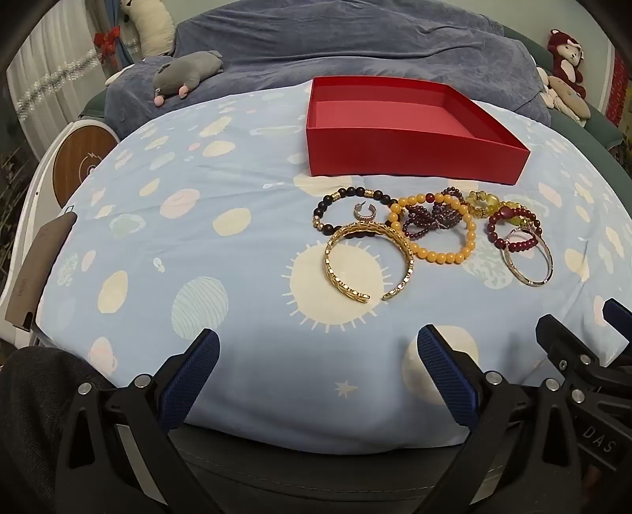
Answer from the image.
the spot at pixel (455,387) depth value: 2.7 in
distance from camera to the spot at pixel (351,402): 4.3 in
closer: the spot at pixel (362,65) or the spot at pixel (169,218): The spot at pixel (169,218)
measured depth of the spot at pixel (362,170): 8.4 in
Distance (the spot at pixel (362,170), the spot at pixel (412,185)): 1.9 in
